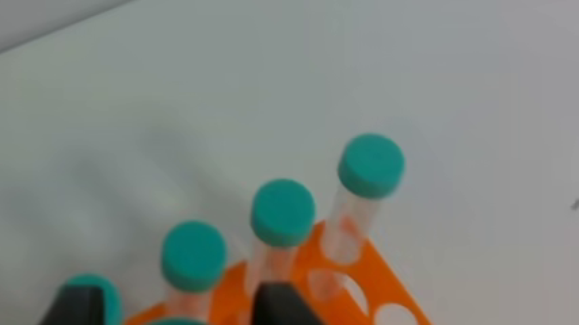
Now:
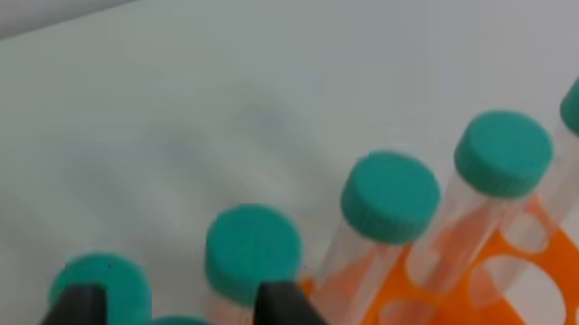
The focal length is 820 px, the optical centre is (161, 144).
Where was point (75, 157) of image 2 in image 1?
out of view
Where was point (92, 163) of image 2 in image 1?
out of view
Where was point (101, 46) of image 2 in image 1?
[4, 79]
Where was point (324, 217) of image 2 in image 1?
hidden
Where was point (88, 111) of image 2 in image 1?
out of view
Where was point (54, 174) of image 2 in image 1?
out of view
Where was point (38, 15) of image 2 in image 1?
out of view
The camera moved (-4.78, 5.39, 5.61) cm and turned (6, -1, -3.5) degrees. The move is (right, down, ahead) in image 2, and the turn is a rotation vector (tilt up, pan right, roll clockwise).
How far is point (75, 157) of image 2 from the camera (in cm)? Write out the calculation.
Same point in image 1: out of view, so can't triangulate
Depth ≈ 34.9 cm
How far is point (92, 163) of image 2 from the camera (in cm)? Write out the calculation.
Same point in image 1: out of view, so can't triangulate
Depth ≈ 34.7 cm
